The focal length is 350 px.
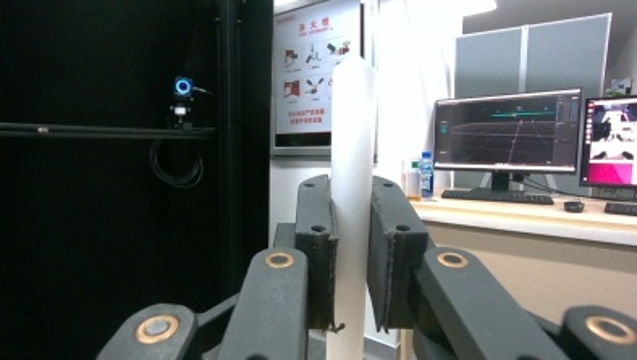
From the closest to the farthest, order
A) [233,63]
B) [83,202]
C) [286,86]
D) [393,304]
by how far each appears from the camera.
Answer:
[393,304], [83,202], [233,63], [286,86]

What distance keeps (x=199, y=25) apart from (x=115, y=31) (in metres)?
0.389

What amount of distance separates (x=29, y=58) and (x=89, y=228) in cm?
61.8

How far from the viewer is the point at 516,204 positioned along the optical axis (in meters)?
1.408

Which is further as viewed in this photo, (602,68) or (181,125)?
(602,68)

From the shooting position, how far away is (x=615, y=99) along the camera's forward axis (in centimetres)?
133.4

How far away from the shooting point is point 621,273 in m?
1.078

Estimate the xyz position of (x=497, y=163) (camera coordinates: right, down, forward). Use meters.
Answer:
(0.825, -0.074, 1.623)

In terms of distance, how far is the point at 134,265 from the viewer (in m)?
1.481

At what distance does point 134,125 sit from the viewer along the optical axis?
1406mm

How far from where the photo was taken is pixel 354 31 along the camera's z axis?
1.559m

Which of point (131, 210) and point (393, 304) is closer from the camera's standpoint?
point (393, 304)

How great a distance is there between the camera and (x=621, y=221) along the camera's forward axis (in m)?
1.105

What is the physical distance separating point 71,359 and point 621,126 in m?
2.261

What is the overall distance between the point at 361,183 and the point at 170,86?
5.343ft

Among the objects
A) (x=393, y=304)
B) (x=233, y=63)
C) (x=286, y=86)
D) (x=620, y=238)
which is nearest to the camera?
(x=393, y=304)

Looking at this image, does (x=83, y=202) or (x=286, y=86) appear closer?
(x=83, y=202)

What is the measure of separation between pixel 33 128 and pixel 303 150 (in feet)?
3.452

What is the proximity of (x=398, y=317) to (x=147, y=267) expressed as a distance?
5.478 feet

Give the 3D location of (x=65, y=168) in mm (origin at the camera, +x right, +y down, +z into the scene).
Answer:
(-914, -40, 1254)

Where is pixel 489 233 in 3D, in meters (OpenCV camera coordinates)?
(0.627, 0.197, 1.291)

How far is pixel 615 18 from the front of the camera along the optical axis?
6.043ft

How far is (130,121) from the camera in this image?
1391 mm
